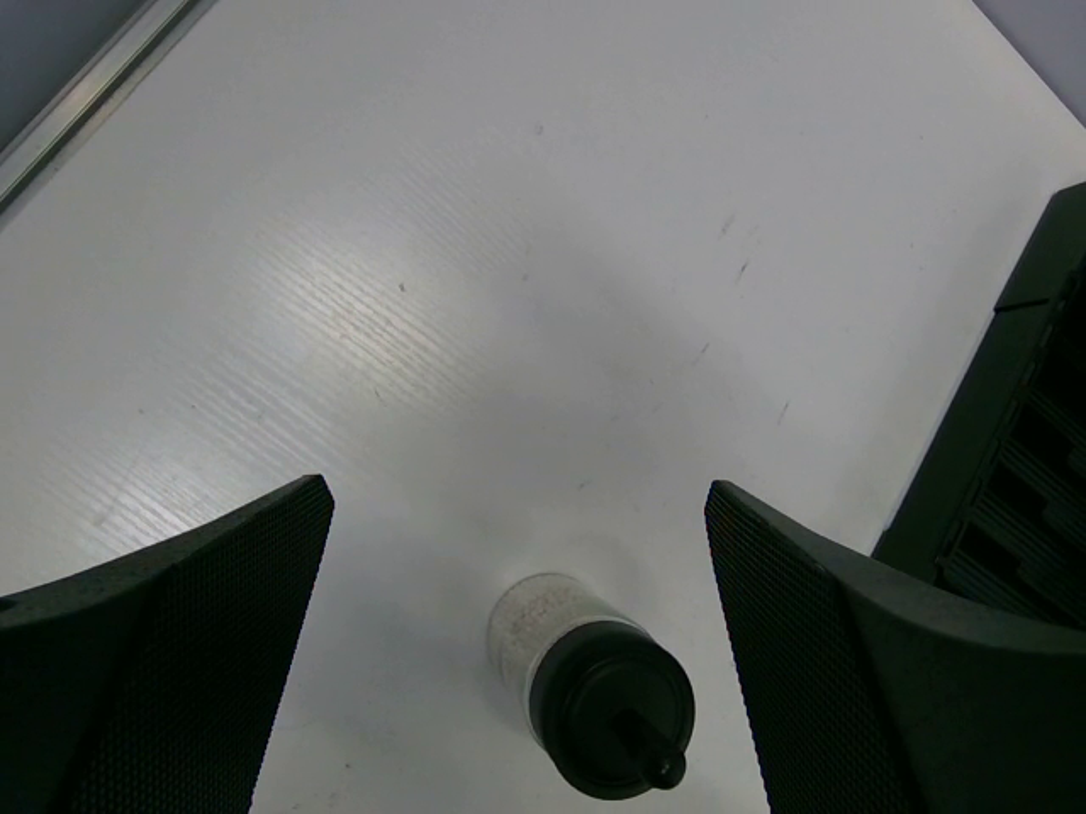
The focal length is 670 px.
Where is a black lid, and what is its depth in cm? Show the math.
Position in the image: (613, 696)
Opposite edges: (530, 711), (693, 711)
Apparent span = 693 - 530 = 163 px
True span ≈ 6.3 cm
Depth = focal length · true span / apparent span = 670 · 6.3 / 163 = 25.9 cm
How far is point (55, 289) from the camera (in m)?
0.297
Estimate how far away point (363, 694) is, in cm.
32.8
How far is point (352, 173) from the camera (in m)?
0.330
